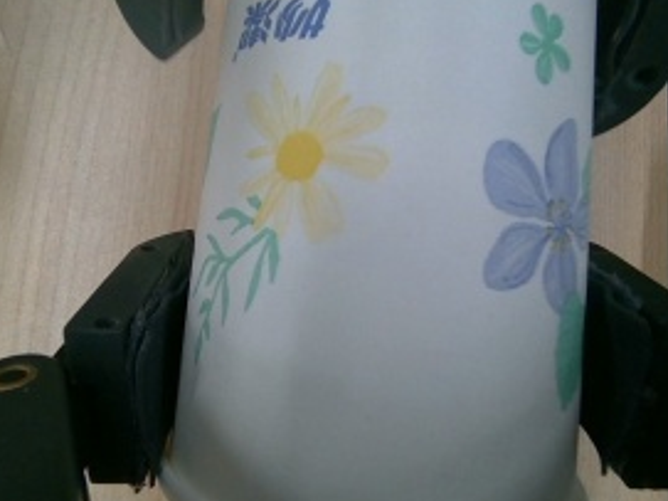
Is the cup near x=378, y=272 farther from the camera than the surface at x=622, y=220, or is it the other way around?
Options: the surface at x=622, y=220 | the cup near x=378, y=272
the surface at x=622, y=220
What's the distance from my viewpoint to the surface at x=661, y=255?
Options: 17.2 centimeters | 8.8 centimeters | 4.5 centimeters | 33.6 centimeters
17.2 centimeters
Estimate the camera's range to the surface at x=154, y=183.
Options: 3.7 centimeters | 14.7 centimeters | 7.4 centimeters
14.7 centimeters
Which is the far one, the surface at x=664, y=99 or the surface at x=65, y=124?
Options: the surface at x=664, y=99 | the surface at x=65, y=124
the surface at x=664, y=99
